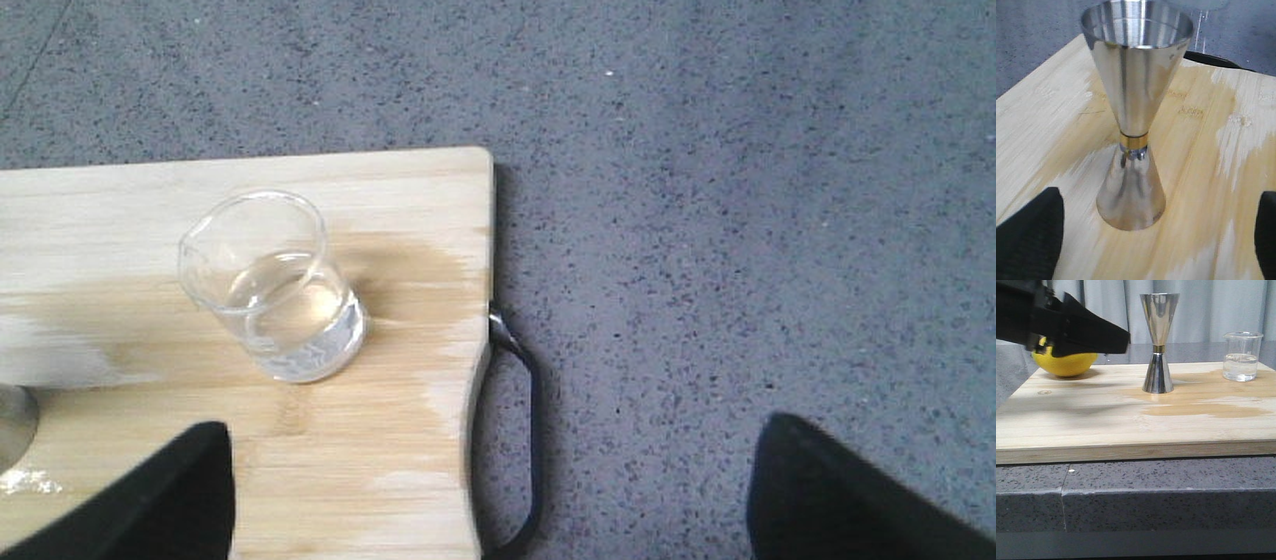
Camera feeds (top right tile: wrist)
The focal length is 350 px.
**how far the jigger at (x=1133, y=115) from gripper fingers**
Looks like 51 millimeters.

